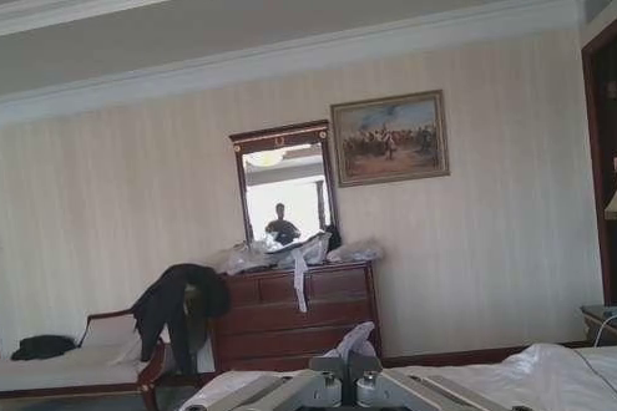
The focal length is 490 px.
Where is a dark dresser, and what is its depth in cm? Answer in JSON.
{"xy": [266, 333], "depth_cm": 333.3}
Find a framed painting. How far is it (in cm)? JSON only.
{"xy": [388, 137], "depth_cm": 358.3}
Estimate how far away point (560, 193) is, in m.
3.442
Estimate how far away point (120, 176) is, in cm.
393.7
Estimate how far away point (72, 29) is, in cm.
292.2
